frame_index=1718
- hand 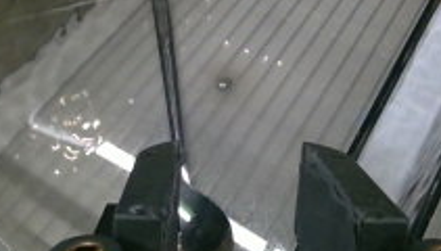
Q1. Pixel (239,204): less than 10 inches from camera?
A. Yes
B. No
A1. A

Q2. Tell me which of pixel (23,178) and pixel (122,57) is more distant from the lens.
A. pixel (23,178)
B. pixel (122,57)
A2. B

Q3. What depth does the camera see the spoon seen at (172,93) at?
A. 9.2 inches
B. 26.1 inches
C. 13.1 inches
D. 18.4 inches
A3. A

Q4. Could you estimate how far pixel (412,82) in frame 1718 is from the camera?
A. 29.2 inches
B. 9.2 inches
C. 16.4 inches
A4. B

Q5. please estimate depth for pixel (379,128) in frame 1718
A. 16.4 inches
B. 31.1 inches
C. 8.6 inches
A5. C

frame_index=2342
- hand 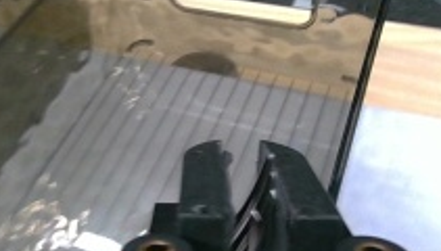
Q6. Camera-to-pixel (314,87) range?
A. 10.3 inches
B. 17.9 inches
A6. A

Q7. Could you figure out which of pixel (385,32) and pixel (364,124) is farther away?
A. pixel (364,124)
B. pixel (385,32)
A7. B

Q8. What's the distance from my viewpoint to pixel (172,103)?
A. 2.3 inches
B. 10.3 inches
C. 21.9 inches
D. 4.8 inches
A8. B

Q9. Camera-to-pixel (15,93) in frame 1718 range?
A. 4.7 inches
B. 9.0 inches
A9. B

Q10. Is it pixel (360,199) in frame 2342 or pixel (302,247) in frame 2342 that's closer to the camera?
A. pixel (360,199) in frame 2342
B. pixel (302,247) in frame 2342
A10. B

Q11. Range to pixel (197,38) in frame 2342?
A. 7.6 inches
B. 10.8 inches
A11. B

